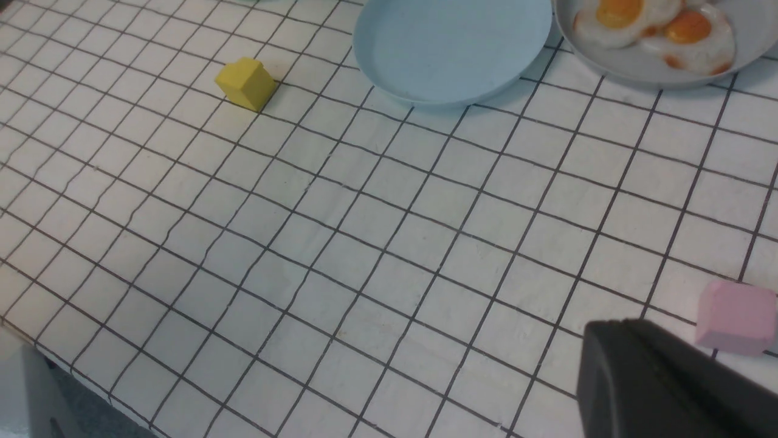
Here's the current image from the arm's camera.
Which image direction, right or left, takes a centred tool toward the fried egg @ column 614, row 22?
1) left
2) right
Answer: 2) right
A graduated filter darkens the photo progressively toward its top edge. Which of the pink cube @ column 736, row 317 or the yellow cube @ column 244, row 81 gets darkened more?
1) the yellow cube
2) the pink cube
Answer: 1) the yellow cube
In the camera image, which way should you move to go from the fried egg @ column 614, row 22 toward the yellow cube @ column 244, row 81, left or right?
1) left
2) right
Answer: 1) left
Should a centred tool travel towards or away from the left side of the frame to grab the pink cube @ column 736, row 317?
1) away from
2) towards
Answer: 1) away from
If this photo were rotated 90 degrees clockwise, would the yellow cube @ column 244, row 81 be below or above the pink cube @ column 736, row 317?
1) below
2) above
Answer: 2) above
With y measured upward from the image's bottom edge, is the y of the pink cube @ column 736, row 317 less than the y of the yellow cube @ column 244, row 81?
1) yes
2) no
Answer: 1) yes
